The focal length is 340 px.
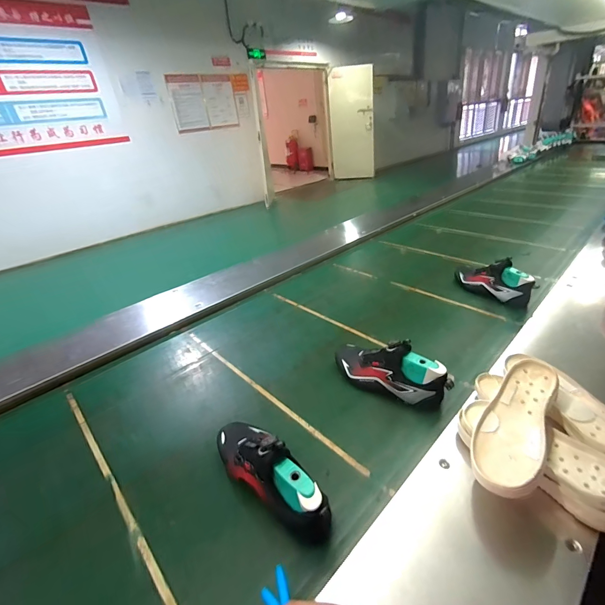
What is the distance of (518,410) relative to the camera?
536 mm

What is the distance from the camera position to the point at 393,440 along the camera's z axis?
64.2 cm

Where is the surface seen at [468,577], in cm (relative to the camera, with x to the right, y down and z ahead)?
(21.3, 34.8, 42.7)

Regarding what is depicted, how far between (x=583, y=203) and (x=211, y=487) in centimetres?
215.8

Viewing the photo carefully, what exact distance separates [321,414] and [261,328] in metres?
0.39

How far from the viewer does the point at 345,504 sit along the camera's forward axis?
1.817 feet

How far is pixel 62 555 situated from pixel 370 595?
1.606ft

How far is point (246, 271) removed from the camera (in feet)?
4.33

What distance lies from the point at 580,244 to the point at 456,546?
1.30m

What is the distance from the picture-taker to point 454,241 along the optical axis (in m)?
1.43

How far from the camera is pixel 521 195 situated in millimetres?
2107

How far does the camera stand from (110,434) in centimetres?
75.2

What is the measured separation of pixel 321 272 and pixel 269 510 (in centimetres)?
88.6

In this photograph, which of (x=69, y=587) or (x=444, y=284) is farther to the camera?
(x=444, y=284)

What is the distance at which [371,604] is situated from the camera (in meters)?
0.42

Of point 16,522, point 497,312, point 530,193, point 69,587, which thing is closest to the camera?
point 69,587

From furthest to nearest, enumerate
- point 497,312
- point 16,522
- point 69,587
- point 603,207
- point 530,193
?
1. point 530,193
2. point 603,207
3. point 497,312
4. point 16,522
5. point 69,587

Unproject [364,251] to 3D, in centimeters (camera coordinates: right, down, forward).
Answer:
(28.0, -23.1, 148.6)

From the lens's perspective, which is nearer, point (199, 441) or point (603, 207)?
point (199, 441)

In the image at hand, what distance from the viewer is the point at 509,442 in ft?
1.64

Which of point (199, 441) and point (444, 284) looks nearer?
point (199, 441)

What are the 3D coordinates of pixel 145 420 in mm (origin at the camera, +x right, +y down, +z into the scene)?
(-333, 252, 770)

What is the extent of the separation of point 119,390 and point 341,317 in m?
0.61
